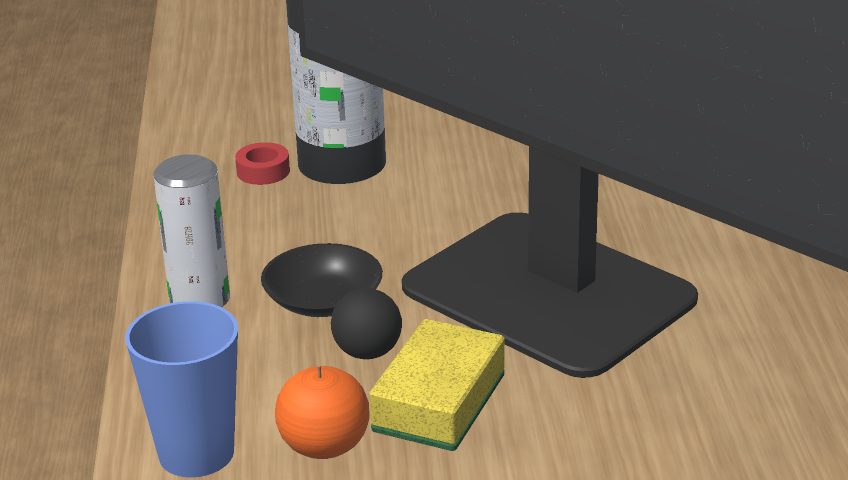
Q1. Let me know the depth of the cup near (189, 388).
A1. 4.0 ft.

Q2. How much distance separates the camera from the sponge near (437, 384)?
A2. 4.3 ft.

Q3. Need depth of the surface at (80, 66) from the camera.
A3. 12.5 ft.

Q4. What distance is the bowl near (319, 277) from the camera at?
A4. 4.9 ft.

Q5. how far between the bowl near (319, 277) and the sponge near (437, 384)
A5. 0.8 ft.

Q6. In this photo, does the surface at (392, 426) lie less than 3 ft from the point the shot was taken from?
A6. Nope.

Q7. What depth would a depth sensor at the camera report for the surface at (259, 349)?
A7. 4.6 ft.

